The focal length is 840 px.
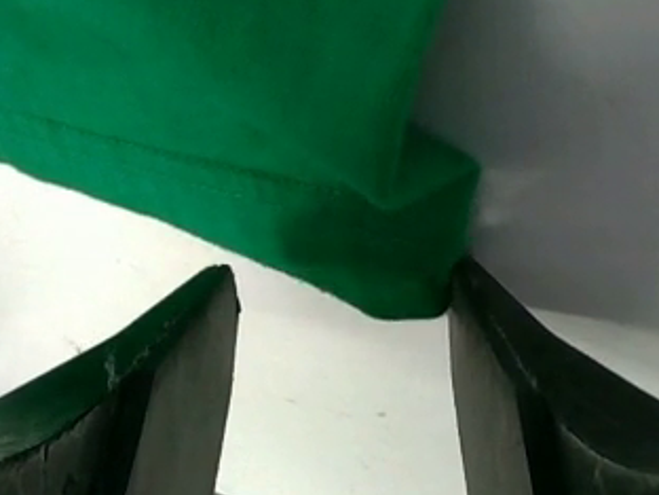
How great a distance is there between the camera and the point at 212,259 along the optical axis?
0.189 m

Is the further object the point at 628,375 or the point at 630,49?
the point at 628,375

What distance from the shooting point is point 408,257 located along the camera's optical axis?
15.0 centimetres

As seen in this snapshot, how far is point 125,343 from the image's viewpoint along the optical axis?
109 mm

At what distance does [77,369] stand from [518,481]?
0.053 m

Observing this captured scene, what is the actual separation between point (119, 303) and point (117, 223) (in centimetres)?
3.6

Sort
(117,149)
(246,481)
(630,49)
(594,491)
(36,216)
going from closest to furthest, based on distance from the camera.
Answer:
(594,491) < (630,49) < (117,149) < (36,216) < (246,481)

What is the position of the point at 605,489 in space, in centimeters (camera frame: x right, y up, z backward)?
(1.5, -1.3, -4.7)

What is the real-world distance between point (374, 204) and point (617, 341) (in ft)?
0.155

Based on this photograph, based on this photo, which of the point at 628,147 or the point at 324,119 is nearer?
the point at 628,147

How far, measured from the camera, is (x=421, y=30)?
0.373 feet

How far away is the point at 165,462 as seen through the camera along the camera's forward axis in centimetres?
9.5

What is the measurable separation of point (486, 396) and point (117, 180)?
109 millimetres

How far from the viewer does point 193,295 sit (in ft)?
0.427

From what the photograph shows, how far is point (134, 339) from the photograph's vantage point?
0.111 meters

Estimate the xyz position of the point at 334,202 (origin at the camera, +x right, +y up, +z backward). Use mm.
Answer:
(1, 8, -148)

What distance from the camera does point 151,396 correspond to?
9.2 centimetres

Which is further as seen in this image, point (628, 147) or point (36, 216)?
point (36, 216)

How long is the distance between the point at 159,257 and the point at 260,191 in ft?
0.174

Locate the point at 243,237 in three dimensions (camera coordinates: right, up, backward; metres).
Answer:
(-0.017, 0.002, -0.166)

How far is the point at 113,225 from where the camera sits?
7.88 inches

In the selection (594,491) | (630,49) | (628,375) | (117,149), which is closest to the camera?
(594,491)

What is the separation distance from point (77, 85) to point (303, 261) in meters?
0.055
